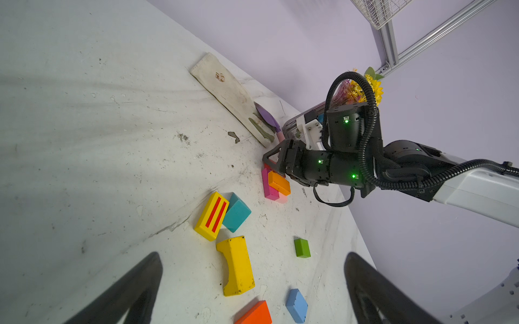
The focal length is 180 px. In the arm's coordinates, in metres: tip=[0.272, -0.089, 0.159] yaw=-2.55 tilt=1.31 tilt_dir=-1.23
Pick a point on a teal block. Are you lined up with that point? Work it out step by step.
Teal block: pixel (238, 212)
Spot straight below the gripper: (146, 300)
Error right in the picture ≈ 0.086 m
Error up in the picture ≈ 0.107 m
Picture right, in the arm's axes = (cos(yaw), sin(yaw)) = (cos(-2.55), sin(-2.55)) = (-0.830, -0.558)
Picture up, in the arm's axes = (-sin(yaw), cos(yaw)) = (0.558, -0.830)
Move = error right * picture right + error up * picture up = 0.086 * (-0.830, -0.558) + 0.107 * (0.558, -0.830) = (-0.012, -0.137) m
Goal = tip + move = (0.272, -0.089) + (-0.012, -0.137) = (0.260, -0.226) m
Distance to move = sqrt((-0.012)^2 + (-0.137)^2) = 0.138 m
Lined up (within 0.02 m)? 0.138 >= 0.02, so no
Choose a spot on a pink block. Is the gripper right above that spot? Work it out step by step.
Pink block: pixel (271, 192)
Spot straight below the gripper: (146, 300)
Error right in the picture ≈ 0.172 m
Error up in the picture ≈ 0.179 m
Picture right, in the arm's axes = (cos(yaw), sin(yaw)) = (cos(-2.55), sin(-2.55)) = (-0.830, -0.558)
Picture up, in the arm's axes = (-sin(yaw), cos(yaw)) = (0.558, -0.830)
Move = error right * picture right + error up * picture up = 0.172 * (-0.830, -0.558) + 0.179 * (0.558, -0.830) = (-0.043, -0.245) m
Goal = tip + move = (0.272, -0.089) + (-0.043, -0.245) = (0.229, -0.334) m
Distance to move = sqrt((-0.043)^2 + (-0.245)^2) = 0.249 m
Lined up (within 0.02 m)? 0.249 >= 0.02, so no
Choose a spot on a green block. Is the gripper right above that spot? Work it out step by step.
Green block: pixel (301, 243)
Spot straight below the gripper: (146, 300)
Error right in the picture ≈ 0.258 m
Error up in the picture ≈ 0.106 m
Picture right, in the arm's axes = (cos(yaw), sin(yaw)) = (cos(-2.55), sin(-2.55)) = (-0.830, -0.558)
Picture up, in the arm's axes = (-sin(yaw), cos(yaw)) = (0.558, -0.830)
Move = error right * picture right + error up * picture up = 0.258 * (-0.830, -0.558) + 0.106 * (0.558, -0.830) = (-0.155, -0.232) m
Goal = tip + move = (0.272, -0.089) + (-0.155, -0.232) = (0.117, -0.321) m
Distance to move = sqrt((-0.155)^2 + (-0.232)^2) = 0.279 m
Lined up (within 0.02 m)? 0.279 >= 0.02, so no
